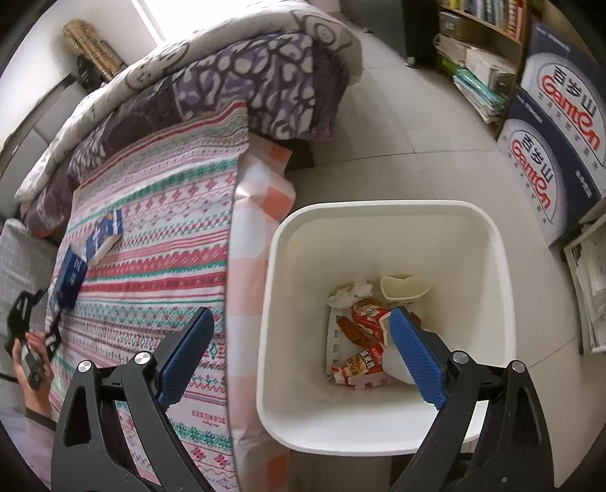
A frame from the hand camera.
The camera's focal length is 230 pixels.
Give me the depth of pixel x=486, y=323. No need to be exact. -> 172 millimetres
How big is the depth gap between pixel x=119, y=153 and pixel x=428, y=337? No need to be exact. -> 318 millimetres
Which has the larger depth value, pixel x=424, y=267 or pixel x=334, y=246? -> pixel x=424, y=267
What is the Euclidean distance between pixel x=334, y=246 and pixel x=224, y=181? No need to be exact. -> 154 millimetres
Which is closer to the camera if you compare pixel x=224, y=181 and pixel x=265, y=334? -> pixel x=265, y=334
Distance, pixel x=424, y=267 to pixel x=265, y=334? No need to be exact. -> 243 millimetres
